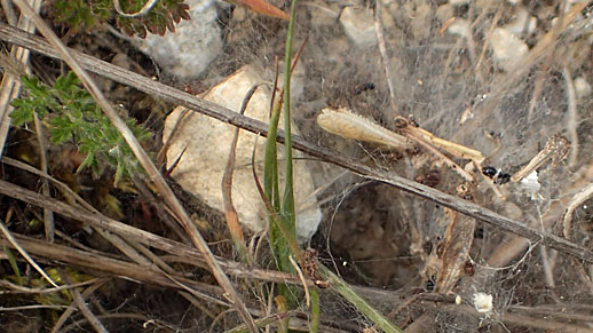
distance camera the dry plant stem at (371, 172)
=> The dry plant stem at (371, 172) sits about 5 inches away.
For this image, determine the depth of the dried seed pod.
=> It's roughly 6 inches from the lens.
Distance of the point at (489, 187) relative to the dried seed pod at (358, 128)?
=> Approximately 1 inch.
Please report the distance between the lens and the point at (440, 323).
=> Maybe 6 inches.
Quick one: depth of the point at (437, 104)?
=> That's 6 inches.
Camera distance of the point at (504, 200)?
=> It's roughly 6 inches from the lens.
